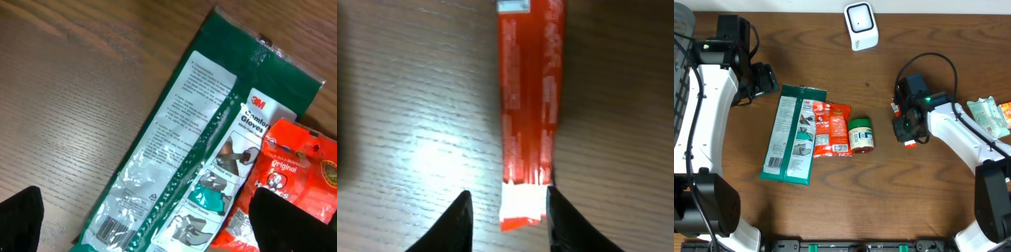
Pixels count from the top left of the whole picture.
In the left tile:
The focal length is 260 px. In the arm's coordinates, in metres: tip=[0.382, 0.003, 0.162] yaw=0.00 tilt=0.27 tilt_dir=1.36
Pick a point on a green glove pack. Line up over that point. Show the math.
Green glove pack: at (206, 126)
Spot straight below the gripper: (134, 112)
Gap right in the picture ≈ 0.072 m
Gap up in the picture ≈ -0.012 m
Picture right, in the arm's axes = (cos(yaw), sin(yaw)) = (cos(0.00), sin(0.00)) = (1.000, 0.000)
Picture up, in the arm's axes = (-sin(yaw), cos(yaw)) = (0.000, 1.000)
Move = gap right × picture right + gap up × picture up = 0.072 × (1.000, 0.000) + (-0.012) × (0.000, 1.000) = (0.072, -0.012) m
Target = tip + move = (0.382, 0.003) + (0.072, -0.012) = (0.454, -0.009) m
Distance to move = √(0.072² + (-0.012)²) = 0.073 m
Lined up before moving (within 0.02 m)? 0.073 ≥ 0.02, so no
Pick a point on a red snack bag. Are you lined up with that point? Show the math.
Red snack bag: at (304, 169)
Spot straight below the gripper: (134, 112)
Gap right in the picture ≈ 0.167 m
Gap up in the picture ≈ -0.051 m
Picture right, in the arm's axes = (cos(yaw), sin(yaw)) = (cos(0.00), sin(0.00)) = (1.000, 0.000)
Picture up, in the arm's axes = (-sin(yaw), cos(yaw)) = (0.000, 1.000)
Move = gap right × picture right + gap up × picture up = 0.167 × (1.000, 0.000) + (-0.051) × (0.000, 1.000) = (0.167, -0.051) m
Target = tip + move = (0.382, 0.003) + (0.167, -0.051) = (0.549, -0.048) m
Distance to move = √(0.167² + (-0.051)²) = 0.175 m
Lined up (within 0.02 m)? 0.175 ≥ 0.02, so no
